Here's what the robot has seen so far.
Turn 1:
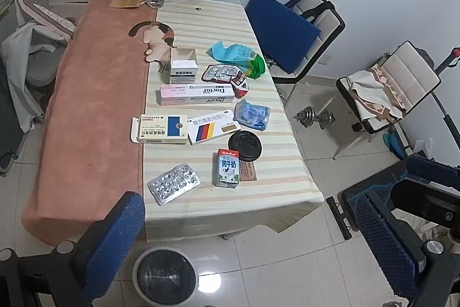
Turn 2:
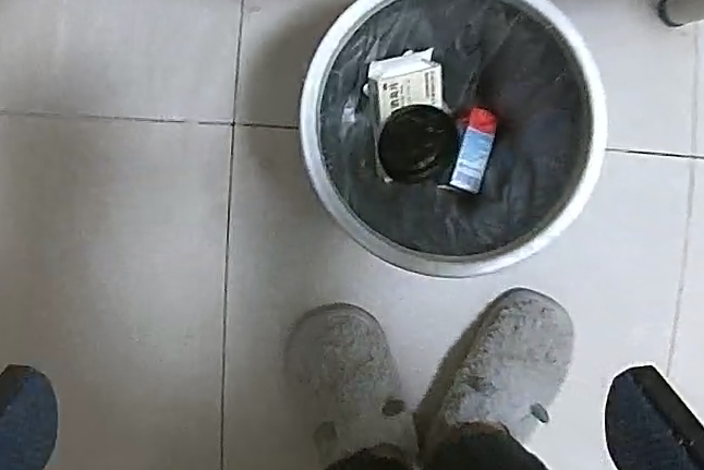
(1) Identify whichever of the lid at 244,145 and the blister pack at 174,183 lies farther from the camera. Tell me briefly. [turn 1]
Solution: The lid, by depth.
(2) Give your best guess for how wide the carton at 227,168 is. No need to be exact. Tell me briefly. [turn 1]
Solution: The carton at 227,168: about 6 centimeters.
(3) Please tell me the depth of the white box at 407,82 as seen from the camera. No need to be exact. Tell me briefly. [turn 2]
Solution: Maybe 69 centimeters.
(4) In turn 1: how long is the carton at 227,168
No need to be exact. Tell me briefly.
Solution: 9 centimeters end to end.
